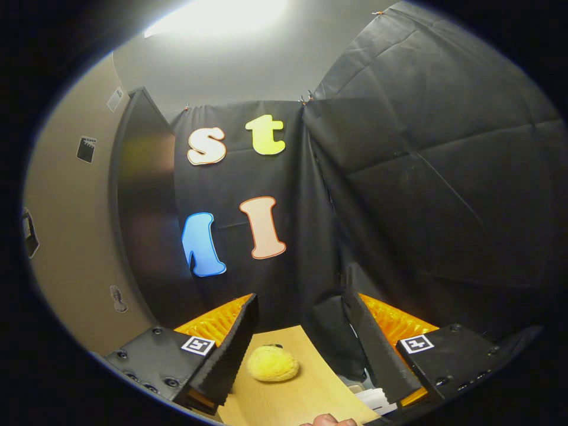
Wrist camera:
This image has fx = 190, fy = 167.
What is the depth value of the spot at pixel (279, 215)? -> I'd estimate 88.9 cm.
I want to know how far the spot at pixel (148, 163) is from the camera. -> The spot at pixel (148, 163) sits about 35.8 cm away.
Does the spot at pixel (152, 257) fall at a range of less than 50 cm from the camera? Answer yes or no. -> yes
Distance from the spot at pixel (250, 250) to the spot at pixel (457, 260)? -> It comes to 78.4 cm.
